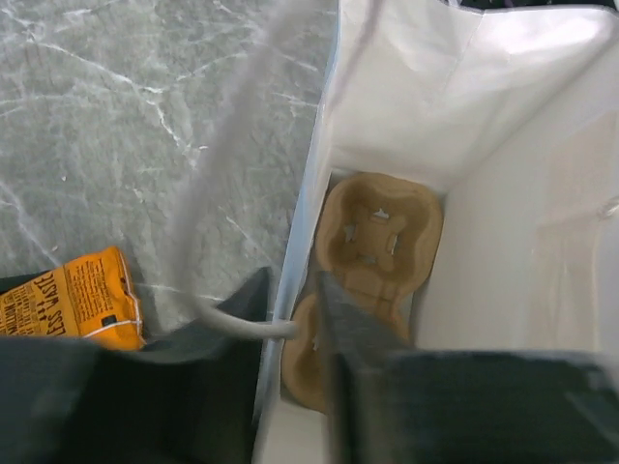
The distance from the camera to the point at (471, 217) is 0.252 m.
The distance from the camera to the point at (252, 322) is 0.112 m.
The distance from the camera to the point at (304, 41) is 0.438 m.
